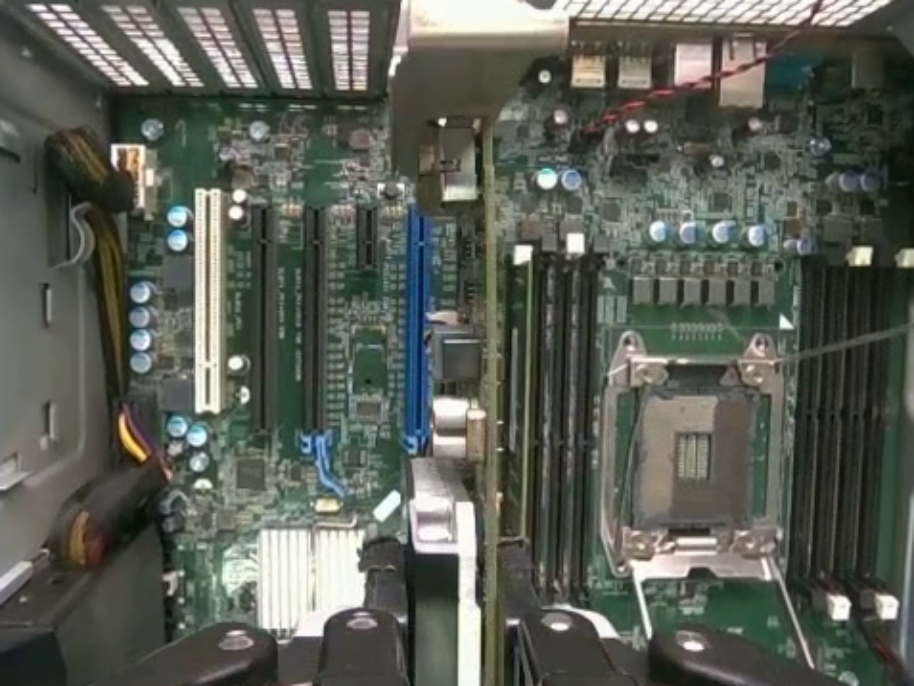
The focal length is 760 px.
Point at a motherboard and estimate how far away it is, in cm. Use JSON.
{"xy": [309, 309], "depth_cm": 30.2}
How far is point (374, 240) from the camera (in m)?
0.299
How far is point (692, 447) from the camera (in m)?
0.314
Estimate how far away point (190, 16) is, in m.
0.210
